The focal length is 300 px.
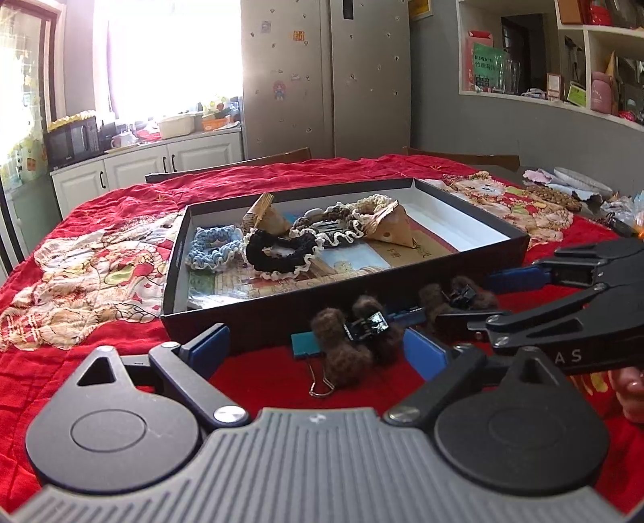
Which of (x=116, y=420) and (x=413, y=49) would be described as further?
(x=413, y=49)

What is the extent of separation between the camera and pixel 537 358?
75mm

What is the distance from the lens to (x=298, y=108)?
1.338 meters

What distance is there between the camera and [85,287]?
0.252 metres

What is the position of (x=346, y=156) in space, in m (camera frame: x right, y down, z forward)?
(0.144, -0.521, 1.506)

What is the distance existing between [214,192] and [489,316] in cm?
47.9

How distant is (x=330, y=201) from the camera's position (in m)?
0.389

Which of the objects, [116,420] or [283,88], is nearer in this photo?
[116,420]

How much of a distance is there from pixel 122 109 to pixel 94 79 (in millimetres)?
362

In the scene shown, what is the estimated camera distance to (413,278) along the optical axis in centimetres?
20.2

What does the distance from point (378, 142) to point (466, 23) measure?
83.5cm

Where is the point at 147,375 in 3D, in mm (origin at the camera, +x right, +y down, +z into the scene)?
(-57, 40, 83)

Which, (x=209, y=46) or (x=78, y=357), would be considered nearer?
(x=78, y=357)

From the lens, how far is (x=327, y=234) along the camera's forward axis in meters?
0.300

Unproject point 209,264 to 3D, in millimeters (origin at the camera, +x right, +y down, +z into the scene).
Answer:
(-98, 8, 257)

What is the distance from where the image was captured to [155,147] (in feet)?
4.989

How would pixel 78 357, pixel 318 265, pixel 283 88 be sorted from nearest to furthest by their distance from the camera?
1. pixel 78 357
2. pixel 318 265
3. pixel 283 88

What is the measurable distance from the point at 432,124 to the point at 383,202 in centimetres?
138.3

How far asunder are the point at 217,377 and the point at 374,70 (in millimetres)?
1605

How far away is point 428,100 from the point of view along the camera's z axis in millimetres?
1411

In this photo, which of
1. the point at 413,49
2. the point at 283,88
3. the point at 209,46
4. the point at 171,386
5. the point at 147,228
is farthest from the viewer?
the point at 209,46

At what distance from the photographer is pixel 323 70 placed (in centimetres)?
127.4

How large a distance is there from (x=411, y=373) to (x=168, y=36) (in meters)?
2.471
